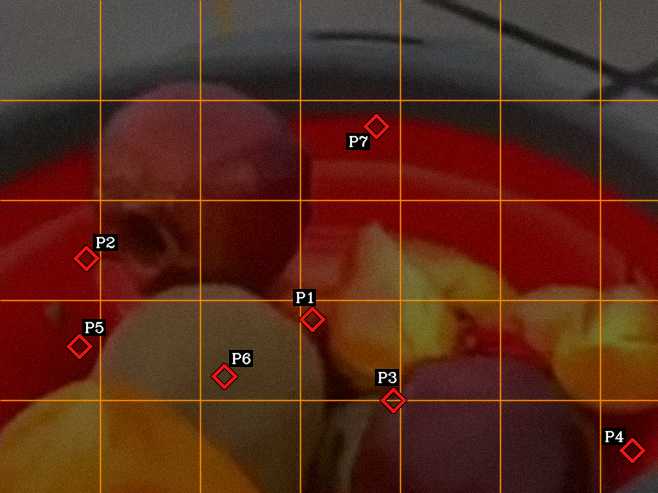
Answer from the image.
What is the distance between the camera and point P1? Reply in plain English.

About 251 millimetres.

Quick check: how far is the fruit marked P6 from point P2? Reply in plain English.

86 millimetres

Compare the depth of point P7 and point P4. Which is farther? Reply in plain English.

Point P7 is further.

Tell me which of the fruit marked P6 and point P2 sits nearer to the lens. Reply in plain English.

The nearer one is the fruit marked P6.

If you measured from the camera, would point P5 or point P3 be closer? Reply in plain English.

The nearer one is point P3.

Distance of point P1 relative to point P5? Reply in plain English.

Around 63 millimetres.

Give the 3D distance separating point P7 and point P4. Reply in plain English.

My estimate is 129 millimetres.

